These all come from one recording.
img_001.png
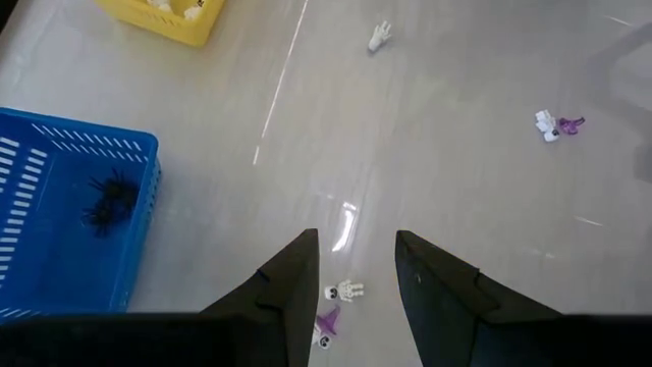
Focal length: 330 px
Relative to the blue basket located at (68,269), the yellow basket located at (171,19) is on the right in the image.
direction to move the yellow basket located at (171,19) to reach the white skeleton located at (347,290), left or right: right
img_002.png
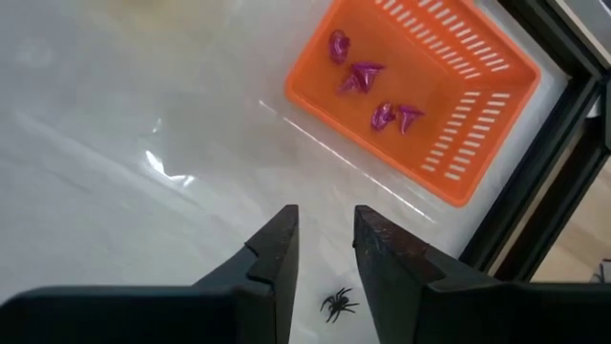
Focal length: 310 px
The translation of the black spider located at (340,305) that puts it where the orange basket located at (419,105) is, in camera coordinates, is 0.063 m right, 0.172 m up and 0.016 m back.
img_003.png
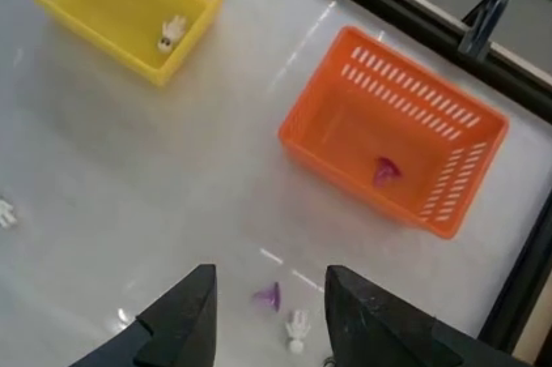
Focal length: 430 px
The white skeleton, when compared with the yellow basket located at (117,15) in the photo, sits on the left.
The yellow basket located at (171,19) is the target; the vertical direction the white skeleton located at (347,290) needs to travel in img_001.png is up.
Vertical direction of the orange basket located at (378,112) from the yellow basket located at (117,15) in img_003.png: down
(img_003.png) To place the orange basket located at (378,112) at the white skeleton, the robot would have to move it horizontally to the left in the image.
